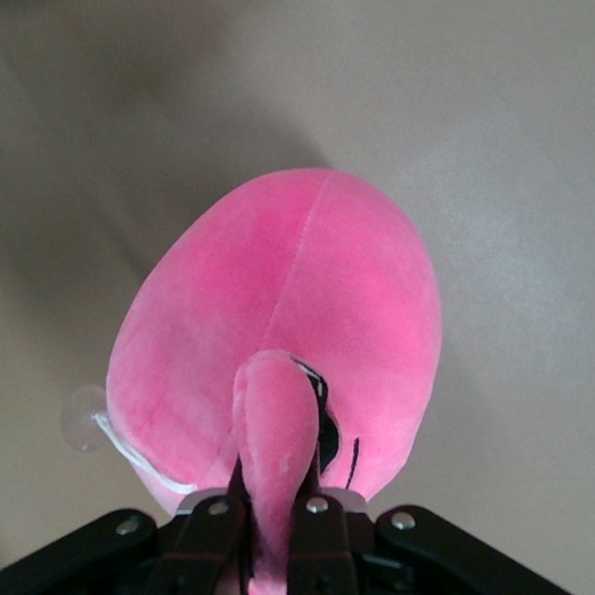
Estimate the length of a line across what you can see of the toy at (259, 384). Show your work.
Real size ≈ 15.2 cm
Opposite edges: (153, 494), (413, 227)
Size in the image = sqrt((413 - 153)^2 + (494 - 227)^2) = 373 px
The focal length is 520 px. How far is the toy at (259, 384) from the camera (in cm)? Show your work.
Depth = focal length * real size / size in the image = 520 * 15.2 / 373 = 21.2 cm
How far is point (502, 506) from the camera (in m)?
0.437
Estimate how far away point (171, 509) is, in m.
0.180
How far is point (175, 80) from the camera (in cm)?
41.7
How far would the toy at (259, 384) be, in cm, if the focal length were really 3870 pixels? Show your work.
Depth = focal length * real size / size in the image = 3870 * 15.2 / 373 = 157.7 cm
